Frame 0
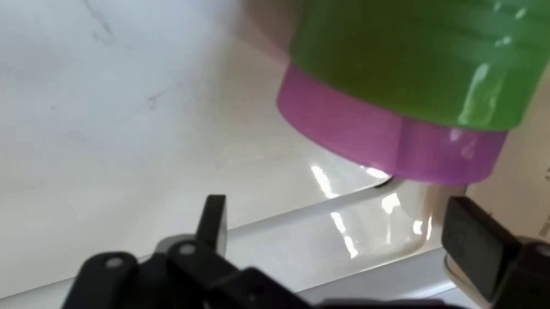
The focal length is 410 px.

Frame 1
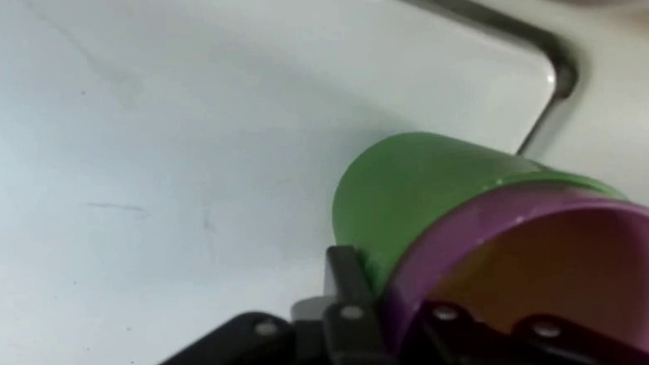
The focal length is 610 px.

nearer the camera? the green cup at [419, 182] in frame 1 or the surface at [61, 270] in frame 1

green cup at [419, 182] in frame 1

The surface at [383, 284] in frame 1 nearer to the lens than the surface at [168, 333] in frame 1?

yes

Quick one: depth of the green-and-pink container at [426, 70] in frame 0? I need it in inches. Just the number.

4.5

